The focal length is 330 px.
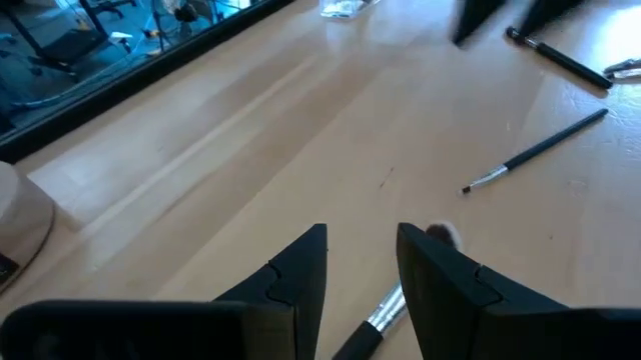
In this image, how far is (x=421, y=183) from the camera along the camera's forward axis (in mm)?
216

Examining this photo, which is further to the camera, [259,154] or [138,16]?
[138,16]

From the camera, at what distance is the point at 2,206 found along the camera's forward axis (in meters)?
0.211

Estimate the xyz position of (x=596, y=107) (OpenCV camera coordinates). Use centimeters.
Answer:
(20.9, -5.8, 24.5)

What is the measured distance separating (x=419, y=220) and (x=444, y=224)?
0.060ft

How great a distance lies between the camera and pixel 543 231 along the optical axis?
7.06 inches

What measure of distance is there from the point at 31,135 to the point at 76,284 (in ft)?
0.672

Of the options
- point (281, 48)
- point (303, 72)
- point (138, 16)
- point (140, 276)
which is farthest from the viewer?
point (138, 16)

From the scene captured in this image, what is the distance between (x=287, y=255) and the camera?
7.9cm

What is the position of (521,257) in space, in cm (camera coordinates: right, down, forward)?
(10.5, 4.0, 17.1)

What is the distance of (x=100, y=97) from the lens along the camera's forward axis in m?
0.349

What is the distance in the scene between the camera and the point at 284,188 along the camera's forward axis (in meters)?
0.231

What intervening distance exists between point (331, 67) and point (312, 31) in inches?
4.33

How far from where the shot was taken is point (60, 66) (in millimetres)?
2745

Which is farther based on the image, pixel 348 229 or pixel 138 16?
pixel 138 16

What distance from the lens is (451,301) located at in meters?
0.067

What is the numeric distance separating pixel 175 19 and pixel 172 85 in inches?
106.31

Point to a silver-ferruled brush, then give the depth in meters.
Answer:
(383, 312), 0.153 meters
